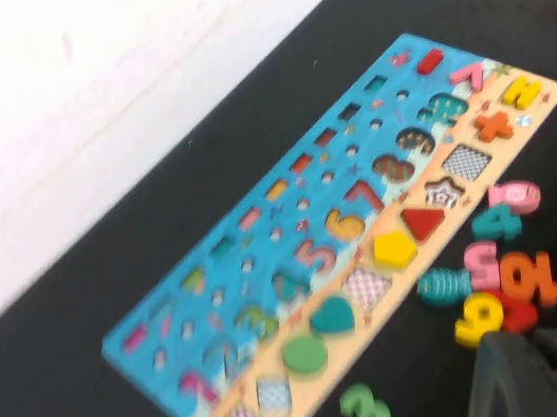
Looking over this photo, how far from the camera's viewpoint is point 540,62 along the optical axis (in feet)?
2.04

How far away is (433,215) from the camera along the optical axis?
534 millimetres

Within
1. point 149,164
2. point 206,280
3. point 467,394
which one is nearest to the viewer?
point 467,394

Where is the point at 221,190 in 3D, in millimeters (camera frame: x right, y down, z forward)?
(-54, -17, 608)

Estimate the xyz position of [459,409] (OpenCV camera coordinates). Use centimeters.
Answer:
(12.3, 13.7, 43.9)

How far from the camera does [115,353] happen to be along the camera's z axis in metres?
0.52

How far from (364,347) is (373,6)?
42.1 centimetres

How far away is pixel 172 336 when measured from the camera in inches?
20.41

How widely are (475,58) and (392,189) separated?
18.2 centimetres

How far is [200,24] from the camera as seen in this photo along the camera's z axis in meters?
0.64

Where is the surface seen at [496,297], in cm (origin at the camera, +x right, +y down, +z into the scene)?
(16.1, 6.6, 47.8)

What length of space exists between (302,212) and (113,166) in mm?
192

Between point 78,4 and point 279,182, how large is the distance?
0.744ft

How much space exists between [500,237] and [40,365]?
38.4 centimetres

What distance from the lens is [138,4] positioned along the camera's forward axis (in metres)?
0.57

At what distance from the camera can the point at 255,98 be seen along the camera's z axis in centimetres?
67.9

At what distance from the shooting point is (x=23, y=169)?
548 mm

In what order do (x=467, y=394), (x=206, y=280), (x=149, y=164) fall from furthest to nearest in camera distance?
(x=149, y=164)
(x=206, y=280)
(x=467, y=394)

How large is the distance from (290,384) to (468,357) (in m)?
0.13

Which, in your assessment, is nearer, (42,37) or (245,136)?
(42,37)

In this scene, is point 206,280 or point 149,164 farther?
point 149,164

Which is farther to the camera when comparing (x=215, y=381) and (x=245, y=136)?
(x=245, y=136)

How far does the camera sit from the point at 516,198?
519mm
